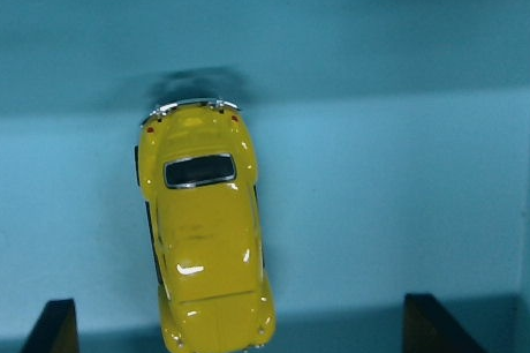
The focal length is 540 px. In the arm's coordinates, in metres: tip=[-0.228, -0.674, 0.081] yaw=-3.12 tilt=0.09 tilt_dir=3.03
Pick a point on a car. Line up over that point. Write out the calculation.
Car: at (196, 158)
Where the gripper would land: (220, 260)
Error right in the image ≈ -0.008 m
Error up in the image ≈ 0.038 m
Image right, in the arm's axes = (cos(yaw), sin(yaw)) = (cos(-3.12), sin(-3.12)) = (-1.000, -0.022)
Image up, in the arm's axes = (-sin(yaw), cos(yaw)) = (0.022, -1.000)
Move = error right × image right + error up × image up = -0.008 × (-1.000, -0.022) + 0.038 × (0.022, -1.000) = (0.009, -0.038) m
Goal = tip + move = (-0.228, -0.674) + (0.009, -0.038) = (-0.219, -0.712) m
Length of the move = √(0.009² + (-0.038)²) = 0.039 m
Lined up already (within 0.02 m)? 0.039 ≥ 0.02, so no
